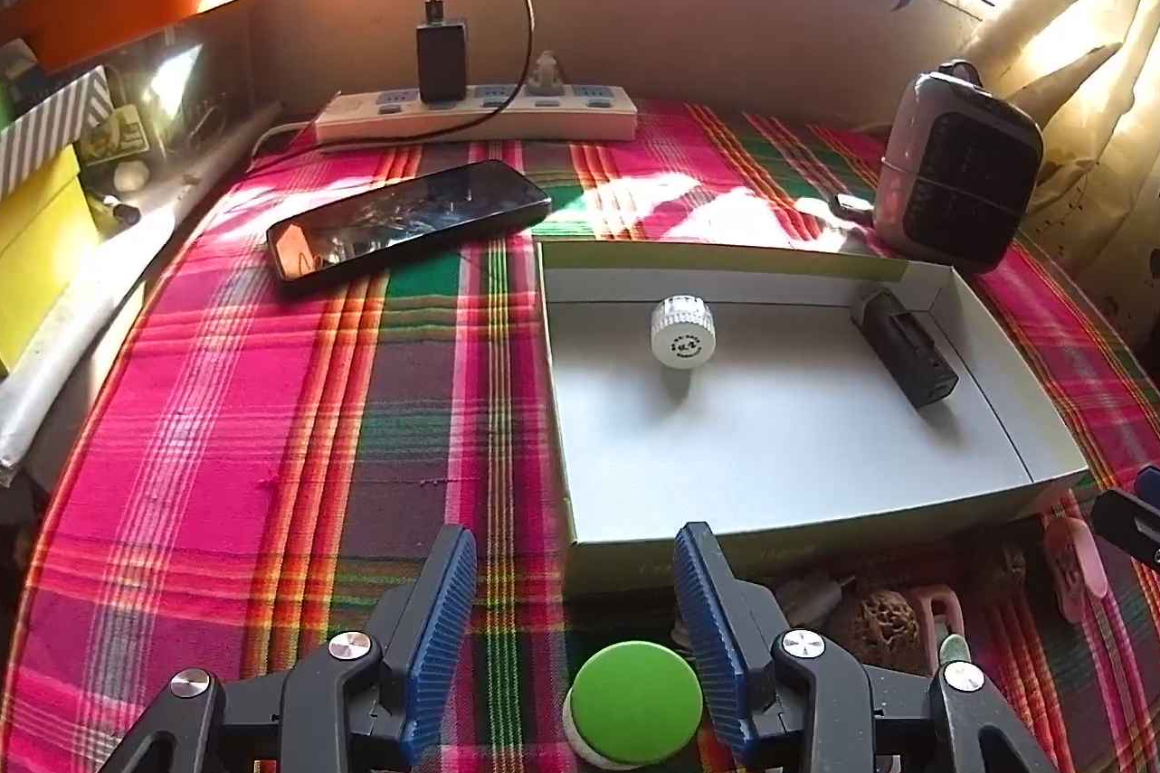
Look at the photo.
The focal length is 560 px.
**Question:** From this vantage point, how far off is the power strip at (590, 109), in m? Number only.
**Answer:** 0.39

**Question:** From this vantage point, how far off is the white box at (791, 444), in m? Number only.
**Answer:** 0.22

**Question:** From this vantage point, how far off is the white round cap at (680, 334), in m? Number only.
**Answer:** 0.22

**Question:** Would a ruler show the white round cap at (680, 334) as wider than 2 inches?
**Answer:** no

